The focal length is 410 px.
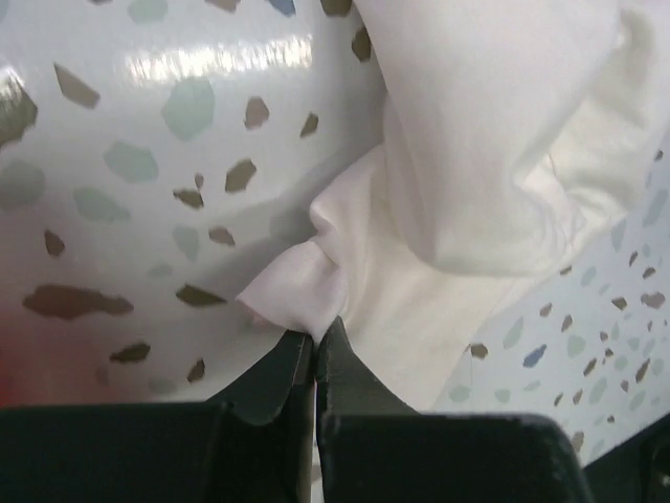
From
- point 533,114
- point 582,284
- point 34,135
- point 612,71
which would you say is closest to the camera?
point 34,135

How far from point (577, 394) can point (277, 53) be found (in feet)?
0.93

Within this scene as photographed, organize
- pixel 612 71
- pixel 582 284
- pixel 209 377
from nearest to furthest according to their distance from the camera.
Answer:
pixel 209 377 → pixel 612 71 → pixel 582 284

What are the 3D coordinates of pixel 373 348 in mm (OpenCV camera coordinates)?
(14, 40, 176)

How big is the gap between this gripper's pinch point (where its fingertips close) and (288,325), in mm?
22

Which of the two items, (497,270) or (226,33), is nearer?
(226,33)

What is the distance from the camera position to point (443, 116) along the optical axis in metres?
0.13

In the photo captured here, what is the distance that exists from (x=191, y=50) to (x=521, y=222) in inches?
4.96

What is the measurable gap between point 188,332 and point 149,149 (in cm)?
6.8

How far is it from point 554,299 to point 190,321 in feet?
0.66

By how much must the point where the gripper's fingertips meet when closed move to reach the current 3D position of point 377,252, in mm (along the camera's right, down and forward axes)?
(23, -26, 18)

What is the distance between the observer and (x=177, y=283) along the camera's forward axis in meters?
0.15

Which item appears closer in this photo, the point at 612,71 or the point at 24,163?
the point at 24,163

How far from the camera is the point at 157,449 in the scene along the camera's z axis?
0.03 meters

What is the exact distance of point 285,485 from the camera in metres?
0.06

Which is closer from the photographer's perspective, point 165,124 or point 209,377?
point 165,124

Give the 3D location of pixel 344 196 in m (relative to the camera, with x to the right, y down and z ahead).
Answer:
(0.001, -0.022, 0.154)

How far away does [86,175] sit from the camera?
12.7 centimetres

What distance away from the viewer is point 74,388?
14.2 centimetres

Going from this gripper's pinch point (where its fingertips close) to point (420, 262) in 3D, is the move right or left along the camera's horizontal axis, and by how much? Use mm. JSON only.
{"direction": "right", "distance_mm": 41}

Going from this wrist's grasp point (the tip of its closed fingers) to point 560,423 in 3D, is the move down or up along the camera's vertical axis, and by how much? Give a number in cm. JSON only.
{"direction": "down", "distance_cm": 9.2}

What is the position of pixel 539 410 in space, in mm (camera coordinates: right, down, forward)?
(129, 101, 263)

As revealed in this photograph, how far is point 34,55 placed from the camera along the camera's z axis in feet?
0.38

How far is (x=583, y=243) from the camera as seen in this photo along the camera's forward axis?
0.710 ft

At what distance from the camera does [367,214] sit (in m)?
0.16

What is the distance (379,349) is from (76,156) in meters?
0.13

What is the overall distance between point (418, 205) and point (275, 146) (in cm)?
5.6
